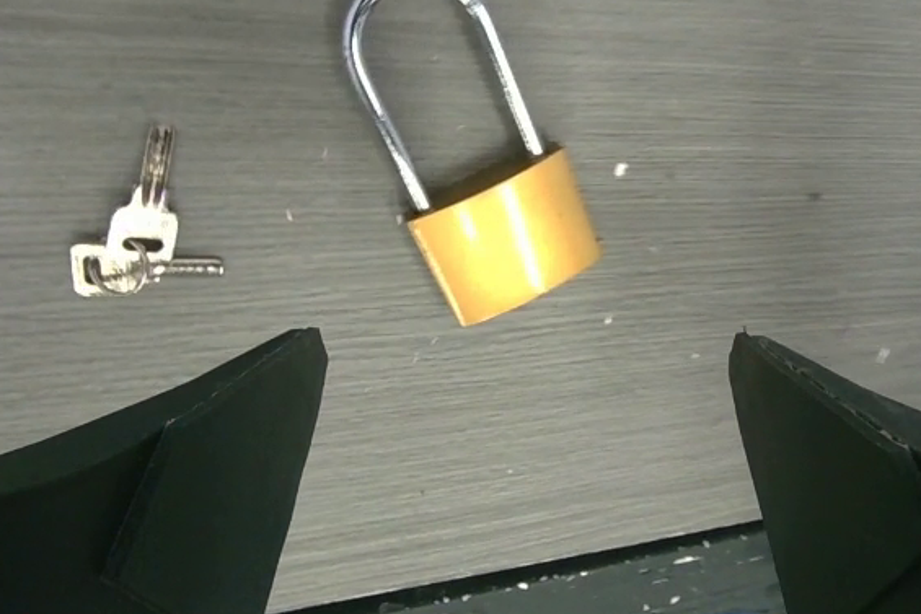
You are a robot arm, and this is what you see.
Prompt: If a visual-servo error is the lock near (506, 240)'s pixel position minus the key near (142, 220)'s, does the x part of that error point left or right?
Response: right

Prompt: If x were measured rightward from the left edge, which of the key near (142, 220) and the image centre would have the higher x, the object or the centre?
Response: the centre

